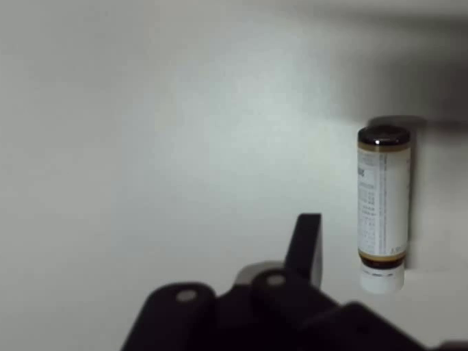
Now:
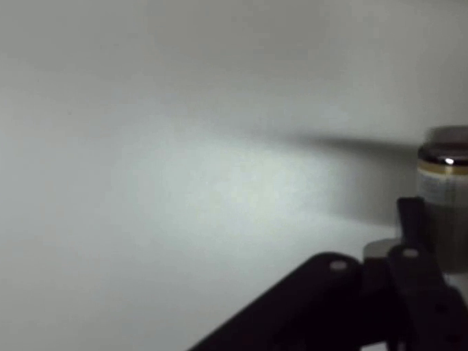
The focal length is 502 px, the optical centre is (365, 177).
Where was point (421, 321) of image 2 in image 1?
on the gripper
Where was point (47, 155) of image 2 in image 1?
[58, 102]
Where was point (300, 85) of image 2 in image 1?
[254, 46]
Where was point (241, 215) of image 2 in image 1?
[213, 150]
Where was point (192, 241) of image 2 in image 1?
[177, 170]
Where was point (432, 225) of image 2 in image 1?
moved
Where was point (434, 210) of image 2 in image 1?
moved
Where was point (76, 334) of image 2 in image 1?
[92, 241]
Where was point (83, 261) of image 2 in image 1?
[93, 185]
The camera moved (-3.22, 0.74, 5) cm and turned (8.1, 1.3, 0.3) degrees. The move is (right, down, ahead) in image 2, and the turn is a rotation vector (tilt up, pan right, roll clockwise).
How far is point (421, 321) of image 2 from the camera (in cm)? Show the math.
Same point in image 1: it moves with the camera, so can't triangulate
Estimated depth ≈ 9.4 cm
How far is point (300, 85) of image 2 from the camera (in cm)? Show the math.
Same point in image 1: (254, 46)
Lens distortion: small
Without the rotation = (254, 46) rotated by (-8.1, -1.3, -0.3) degrees = (245, 120)
Disparity in x = 245 - 300 = -55 px
Pixels from centre = 245 - 365 = -120 px
Depth = (focal length * move right - pixels from centre * move ahead) / disparity = (502 * (-3.22) - (-120) * 5) / (-55) = (-1616.44 - (-600)) / (-55) = -1016.44 / (-55) = 18.5 cm
